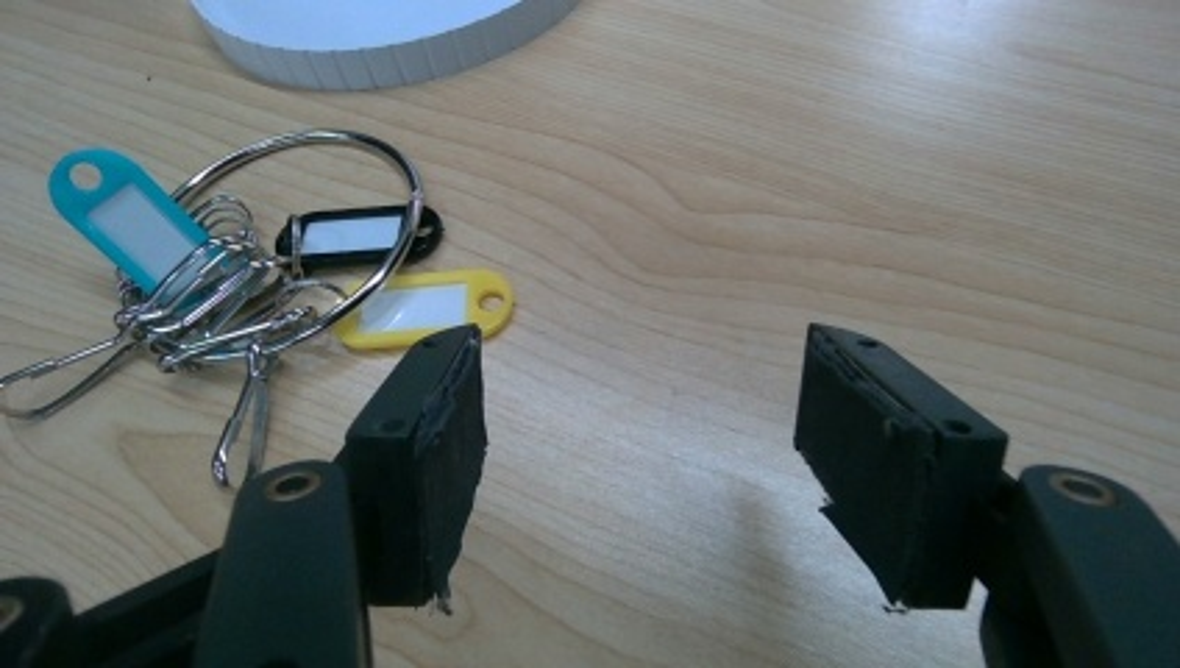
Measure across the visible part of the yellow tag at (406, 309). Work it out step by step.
True size ≈ 4.5 cm
Edge pixels: (342, 318), (513, 296)
Size in pixels = √((513 - 342)² + (318 - 296)²) = 172 px
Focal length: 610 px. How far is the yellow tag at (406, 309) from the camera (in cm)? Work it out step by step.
Distance = focal length · true size / size in pixels = 610 · 4.5 / 172 = 16.0 cm
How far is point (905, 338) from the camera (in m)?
0.147
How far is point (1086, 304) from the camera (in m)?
0.147
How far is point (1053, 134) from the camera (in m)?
0.177
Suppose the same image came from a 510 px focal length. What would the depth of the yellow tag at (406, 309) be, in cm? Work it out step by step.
Distance = focal length · true size / size in pixels = 510 · 4.5 / 172 = 13.3 cm
